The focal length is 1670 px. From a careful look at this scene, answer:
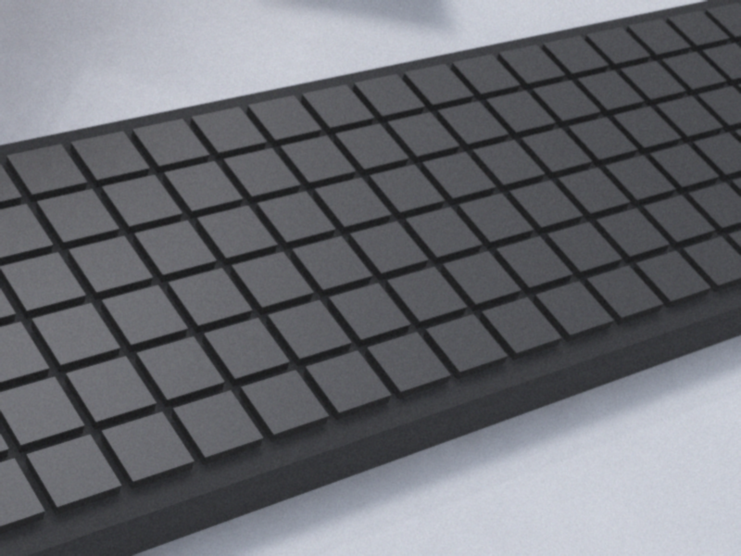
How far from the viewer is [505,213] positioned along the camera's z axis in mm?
483

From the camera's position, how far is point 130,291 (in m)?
0.43

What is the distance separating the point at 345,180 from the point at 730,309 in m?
0.12

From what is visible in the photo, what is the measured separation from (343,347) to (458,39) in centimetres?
17.6

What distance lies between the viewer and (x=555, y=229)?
0.49 meters

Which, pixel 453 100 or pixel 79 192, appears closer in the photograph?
pixel 79 192

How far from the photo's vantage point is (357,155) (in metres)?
0.48

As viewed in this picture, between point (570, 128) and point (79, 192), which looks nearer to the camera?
point (79, 192)

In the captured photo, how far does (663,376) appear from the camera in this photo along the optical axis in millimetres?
475

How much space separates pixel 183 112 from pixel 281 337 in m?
0.09

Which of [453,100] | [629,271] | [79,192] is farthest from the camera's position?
[453,100]

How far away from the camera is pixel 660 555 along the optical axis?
42.7 cm

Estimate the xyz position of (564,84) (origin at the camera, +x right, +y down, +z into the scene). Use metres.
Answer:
(0.062, -0.062, 0.536)

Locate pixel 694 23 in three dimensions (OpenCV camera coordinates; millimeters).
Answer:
(113, -88, 582)

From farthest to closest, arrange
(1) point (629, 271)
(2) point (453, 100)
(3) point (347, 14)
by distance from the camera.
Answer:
1. (3) point (347, 14)
2. (2) point (453, 100)
3. (1) point (629, 271)

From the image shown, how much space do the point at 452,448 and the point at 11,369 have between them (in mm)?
116

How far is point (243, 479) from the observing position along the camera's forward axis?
39.4 cm

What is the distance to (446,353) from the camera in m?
0.44

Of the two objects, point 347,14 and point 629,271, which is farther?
point 347,14

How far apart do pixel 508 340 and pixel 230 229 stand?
3.15 inches

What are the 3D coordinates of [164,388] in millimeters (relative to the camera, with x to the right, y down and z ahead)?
(-50, 27, 404)

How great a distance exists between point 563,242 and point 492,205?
0.02 meters

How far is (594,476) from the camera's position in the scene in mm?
441
